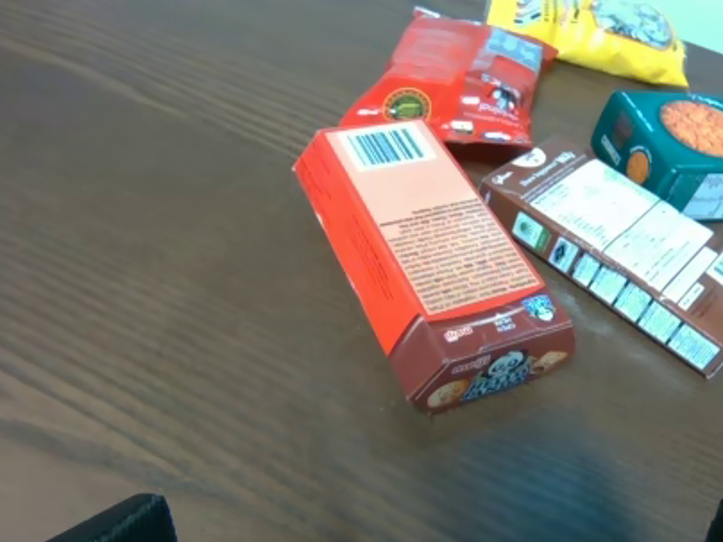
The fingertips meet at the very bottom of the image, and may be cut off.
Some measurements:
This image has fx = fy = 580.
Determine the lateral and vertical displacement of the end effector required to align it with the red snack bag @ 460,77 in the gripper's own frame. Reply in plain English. Aiming the tool tip at the red snack bag @ 460,77 without moving forward requires 0.6 in to the right and 2.0 in up.
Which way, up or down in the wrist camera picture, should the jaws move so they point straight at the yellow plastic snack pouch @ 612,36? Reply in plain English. In the camera picture, the jaws need to travel toward the yellow plastic snack pouch @ 612,36 by going up.
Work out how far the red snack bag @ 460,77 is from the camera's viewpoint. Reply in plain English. Looking through the camera, the red snack bag @ 460,77 is about 13.9 in away.
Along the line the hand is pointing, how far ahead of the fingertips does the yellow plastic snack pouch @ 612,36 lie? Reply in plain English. The approach-axis offset between the TCP and the yellow plastic snack pouch @ 612,36 is 16.3 in.
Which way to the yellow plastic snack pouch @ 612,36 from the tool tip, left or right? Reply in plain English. The yellow plastic snack pouch @ 612,36 lies to the gripper's right.
